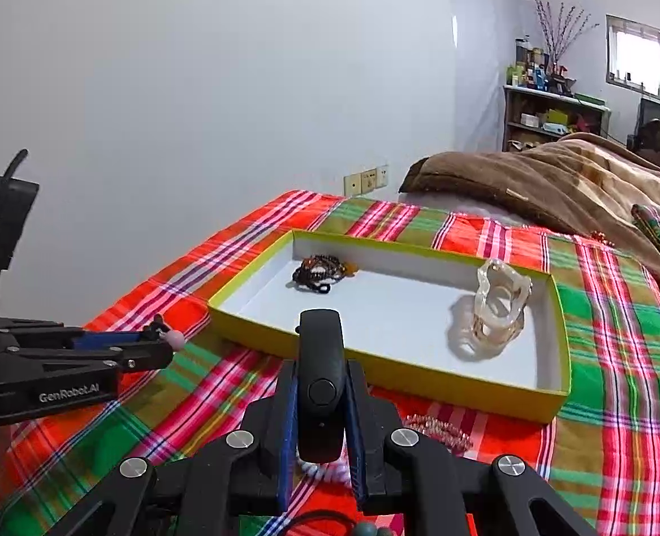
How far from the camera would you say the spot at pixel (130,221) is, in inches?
Its depth is about 32.8 inches.
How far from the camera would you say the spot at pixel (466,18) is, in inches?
Its depth is about 56.0 inches.
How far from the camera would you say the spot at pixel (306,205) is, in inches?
Its depth is about 20.3 inches.
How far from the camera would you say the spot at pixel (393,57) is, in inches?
Its depth is about 48.1 inches.
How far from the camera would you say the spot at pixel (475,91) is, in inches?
Its depth is about 66.8 inches.
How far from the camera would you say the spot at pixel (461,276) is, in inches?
Its depth is about 12.8 inches.
